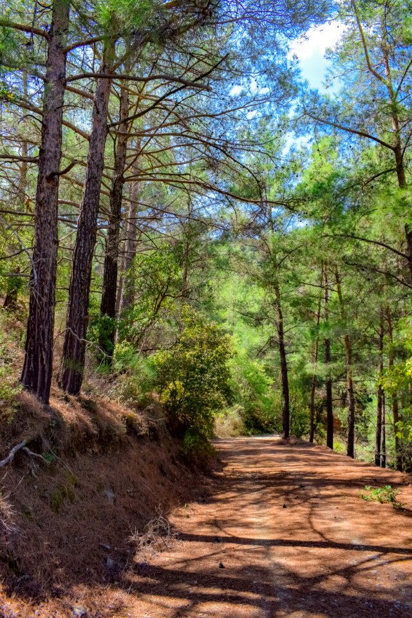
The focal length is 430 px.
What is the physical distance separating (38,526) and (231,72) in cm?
754

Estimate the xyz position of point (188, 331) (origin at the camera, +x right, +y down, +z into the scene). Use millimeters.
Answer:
(-418, 539, 10062)

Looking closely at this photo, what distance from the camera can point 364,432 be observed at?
26266mm

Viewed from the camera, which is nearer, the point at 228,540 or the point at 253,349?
the point at 228,540

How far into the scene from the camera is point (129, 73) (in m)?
7.16

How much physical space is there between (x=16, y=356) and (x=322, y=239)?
6666 mm

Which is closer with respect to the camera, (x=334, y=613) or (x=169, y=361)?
(x=334, y=613)

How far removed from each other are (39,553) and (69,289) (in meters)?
4.32

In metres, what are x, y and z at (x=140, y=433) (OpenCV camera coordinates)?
(-1.15, 2.20, 7.54)

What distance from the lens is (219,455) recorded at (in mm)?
13383

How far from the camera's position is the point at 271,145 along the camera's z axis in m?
8.41

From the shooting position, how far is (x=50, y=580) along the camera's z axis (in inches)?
135

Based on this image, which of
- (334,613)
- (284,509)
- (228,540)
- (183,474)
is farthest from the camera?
(183,474)

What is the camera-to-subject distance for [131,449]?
6.95m

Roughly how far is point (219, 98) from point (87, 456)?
675 centimetres

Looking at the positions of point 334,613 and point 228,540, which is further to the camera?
point 228,540

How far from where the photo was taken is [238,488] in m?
8.55

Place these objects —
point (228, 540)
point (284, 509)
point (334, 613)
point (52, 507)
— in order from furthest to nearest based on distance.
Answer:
1. point (284, 509)
2. point (228, 540)
3. point (52, 507)
4. point (334, 613)

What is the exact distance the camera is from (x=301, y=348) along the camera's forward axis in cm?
2216

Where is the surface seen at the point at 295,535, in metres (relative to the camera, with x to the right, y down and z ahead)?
(1.13, 2.84, 5.35)

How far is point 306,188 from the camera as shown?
10695 mm

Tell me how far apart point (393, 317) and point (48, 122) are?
1263cm

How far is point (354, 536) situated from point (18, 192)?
8934mm
